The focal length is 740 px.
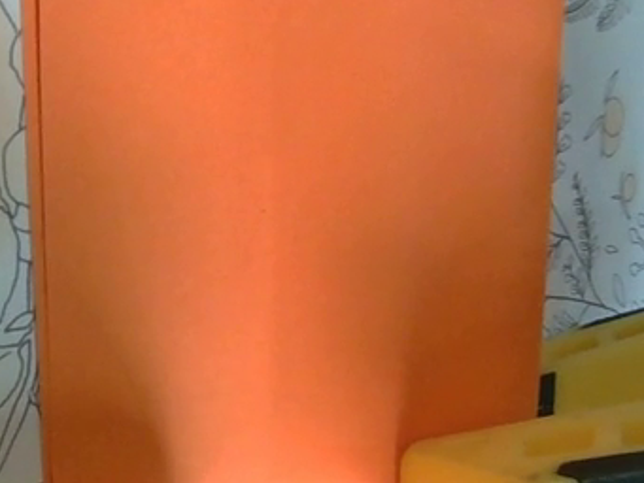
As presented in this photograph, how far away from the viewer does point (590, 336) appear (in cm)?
15.7

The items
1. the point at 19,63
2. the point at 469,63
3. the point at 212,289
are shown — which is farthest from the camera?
the point at 469,63

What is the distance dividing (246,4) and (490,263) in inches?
2.59

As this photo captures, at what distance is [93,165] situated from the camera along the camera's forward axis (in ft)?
0.276

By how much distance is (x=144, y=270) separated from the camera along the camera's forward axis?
0.090m

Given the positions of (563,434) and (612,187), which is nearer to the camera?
(563,434)

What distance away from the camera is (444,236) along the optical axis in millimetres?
128

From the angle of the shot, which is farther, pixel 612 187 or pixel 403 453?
pixel 612 187

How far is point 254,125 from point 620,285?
128 millimetres

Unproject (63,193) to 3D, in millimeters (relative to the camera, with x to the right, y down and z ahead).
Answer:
(-30, -6, 82)

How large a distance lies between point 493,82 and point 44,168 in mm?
81

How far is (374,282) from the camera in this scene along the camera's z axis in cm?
12.0

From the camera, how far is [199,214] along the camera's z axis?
9.5cm

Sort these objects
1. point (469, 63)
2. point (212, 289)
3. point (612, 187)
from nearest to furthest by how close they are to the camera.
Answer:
point (212, 289), point (469, 63), point (612, 187)

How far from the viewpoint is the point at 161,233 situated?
0.092 metres

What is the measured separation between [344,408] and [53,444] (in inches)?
1.95

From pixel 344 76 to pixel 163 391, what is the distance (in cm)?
5.2

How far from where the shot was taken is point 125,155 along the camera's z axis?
0.087 metres

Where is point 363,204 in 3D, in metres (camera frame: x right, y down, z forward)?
(0.006, -0.006, 0.116)

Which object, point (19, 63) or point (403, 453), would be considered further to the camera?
point (403, 453)

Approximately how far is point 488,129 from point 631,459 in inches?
2.36

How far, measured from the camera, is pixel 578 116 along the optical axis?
16.6 centimetres

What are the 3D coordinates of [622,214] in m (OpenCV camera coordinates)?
(0.072, -0.006, 0.188)
